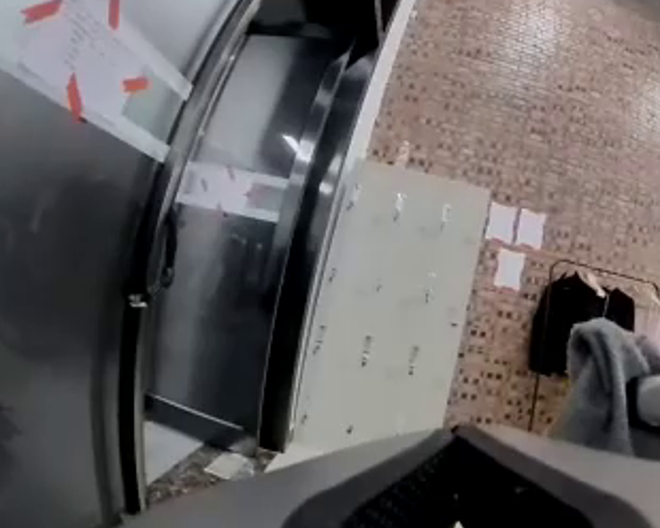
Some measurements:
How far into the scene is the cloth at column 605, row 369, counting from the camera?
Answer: 0.4 feet or so.
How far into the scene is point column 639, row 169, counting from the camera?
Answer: 5.1 feet or so.
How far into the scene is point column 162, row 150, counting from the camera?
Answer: 2.8 feet or so.
